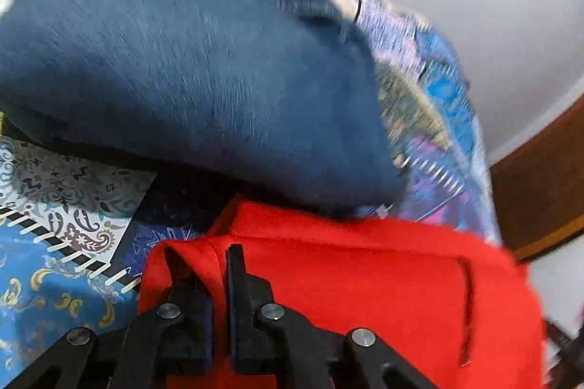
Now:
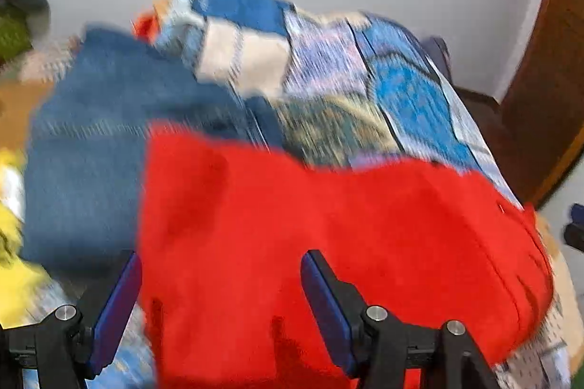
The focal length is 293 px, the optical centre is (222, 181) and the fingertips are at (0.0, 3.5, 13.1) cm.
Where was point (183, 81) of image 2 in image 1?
out of view
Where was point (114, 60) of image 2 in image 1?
out of view
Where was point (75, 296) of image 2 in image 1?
[30, 184]
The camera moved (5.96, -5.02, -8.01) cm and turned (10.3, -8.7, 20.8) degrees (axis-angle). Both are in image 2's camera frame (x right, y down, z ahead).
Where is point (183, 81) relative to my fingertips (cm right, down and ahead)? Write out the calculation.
Match in image 1: out of view, so can't triangulate
Estimated depth ~ 28.4 cm
Right of the camera ~ -4.0 cm
Down from the camera ~ -10.2 cm
Offset = (right, down, depth) - fingertips = (-4.0, -10.2, 28.4) - (0.0, 3.5, 13.1) = (-4.0, -13.7, 15.3) cm
Between the fingers? no
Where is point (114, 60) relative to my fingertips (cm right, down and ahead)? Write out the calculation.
Match in image 1: out of view, so can't triangulate
Estimated depth ~ 25.8 cm
Right of the camera ~ -10.7 cm
Down from the camera ~ -12.0 cm
Offset = (right, down, depth) - fingertips = (-10.7, -12.0, 25.8) - (0.0, 3.5, 13.1) = (-10.7, -15.5, 12.7) cm
Between the fingers? no
